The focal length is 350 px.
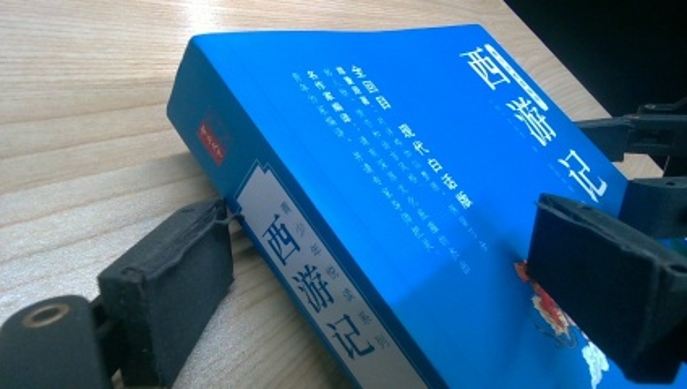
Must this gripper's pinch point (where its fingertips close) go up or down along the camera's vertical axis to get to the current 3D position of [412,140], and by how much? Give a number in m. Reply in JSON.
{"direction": "up", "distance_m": 0.024}

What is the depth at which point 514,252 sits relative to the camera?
3.64 inches

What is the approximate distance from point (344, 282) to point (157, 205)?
0.067 m

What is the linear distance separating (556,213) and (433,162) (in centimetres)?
3.6

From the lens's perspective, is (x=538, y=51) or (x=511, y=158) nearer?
(x=511, y=158)

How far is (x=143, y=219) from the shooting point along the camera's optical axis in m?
0.100

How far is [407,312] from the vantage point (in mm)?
66

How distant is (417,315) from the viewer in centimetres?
6.7

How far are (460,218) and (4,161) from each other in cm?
12.1

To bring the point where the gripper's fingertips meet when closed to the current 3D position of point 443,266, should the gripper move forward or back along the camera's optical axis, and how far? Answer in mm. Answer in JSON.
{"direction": "back", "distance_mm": 37}

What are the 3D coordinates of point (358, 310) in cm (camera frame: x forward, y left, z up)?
(6.9, -0.3, -2.3)

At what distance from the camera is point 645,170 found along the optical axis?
0.335 m

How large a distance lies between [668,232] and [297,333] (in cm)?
14.3

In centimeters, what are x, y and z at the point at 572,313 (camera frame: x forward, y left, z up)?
(7.5, -4.9, -2.6)

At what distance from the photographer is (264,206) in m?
0.077

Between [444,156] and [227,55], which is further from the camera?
[444,156]

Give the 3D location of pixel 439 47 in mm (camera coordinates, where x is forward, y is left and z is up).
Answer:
(151, -41, 63)

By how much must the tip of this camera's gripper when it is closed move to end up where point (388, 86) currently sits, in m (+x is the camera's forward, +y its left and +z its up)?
(0.001, -0.005, 0.043)

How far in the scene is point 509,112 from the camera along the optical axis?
151 millimetres

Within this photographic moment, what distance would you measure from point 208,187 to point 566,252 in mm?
102

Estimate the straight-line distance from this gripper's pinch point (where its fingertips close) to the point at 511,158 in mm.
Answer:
59

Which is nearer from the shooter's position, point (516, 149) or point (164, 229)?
point (164, 229)

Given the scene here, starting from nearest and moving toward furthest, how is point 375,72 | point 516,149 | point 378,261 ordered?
point 378,261
point 375,72
point 516,149

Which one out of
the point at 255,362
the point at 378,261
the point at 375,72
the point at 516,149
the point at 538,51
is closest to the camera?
the point at 378,261

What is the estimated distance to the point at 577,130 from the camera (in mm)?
179

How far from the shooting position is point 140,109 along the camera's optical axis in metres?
0.117

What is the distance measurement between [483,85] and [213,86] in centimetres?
11.8
